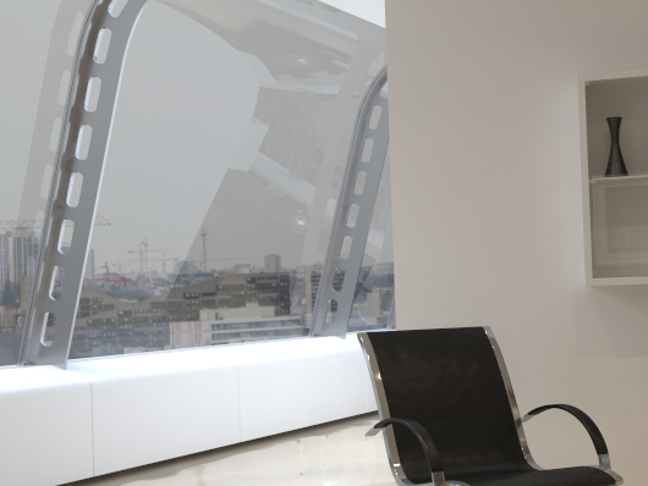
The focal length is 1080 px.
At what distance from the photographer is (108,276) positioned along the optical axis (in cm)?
729

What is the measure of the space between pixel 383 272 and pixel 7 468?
5356 millimetres

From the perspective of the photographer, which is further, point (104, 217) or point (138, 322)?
point (138, 322)

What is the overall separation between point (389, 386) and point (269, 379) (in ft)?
13.1

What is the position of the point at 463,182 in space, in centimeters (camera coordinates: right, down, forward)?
(65, -28, 503)

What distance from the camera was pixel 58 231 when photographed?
673 centimetres

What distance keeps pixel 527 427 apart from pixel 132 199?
3470mm

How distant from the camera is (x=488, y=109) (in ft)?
16.4

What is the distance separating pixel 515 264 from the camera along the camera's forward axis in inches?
195

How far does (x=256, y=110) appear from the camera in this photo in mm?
8275

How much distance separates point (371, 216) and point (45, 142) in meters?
3.70

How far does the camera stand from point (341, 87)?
30.1 feet

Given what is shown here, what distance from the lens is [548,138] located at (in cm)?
492

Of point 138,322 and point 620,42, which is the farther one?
point 138,322

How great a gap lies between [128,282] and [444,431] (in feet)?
12.0

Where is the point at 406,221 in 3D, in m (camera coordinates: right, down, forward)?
(0.39, -0.10, 5.11)

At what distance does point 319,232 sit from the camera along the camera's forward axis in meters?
9.49

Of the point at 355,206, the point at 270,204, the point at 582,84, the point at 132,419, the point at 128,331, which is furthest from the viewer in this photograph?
the point at 355,206

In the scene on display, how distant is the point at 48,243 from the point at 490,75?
122 inches

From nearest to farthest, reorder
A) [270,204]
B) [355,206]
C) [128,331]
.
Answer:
1. [128,331]
2. [270,204]
3. [355,206]

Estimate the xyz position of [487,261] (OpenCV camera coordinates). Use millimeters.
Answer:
(751, 88, 4982)

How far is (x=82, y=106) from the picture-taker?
21.8 ft
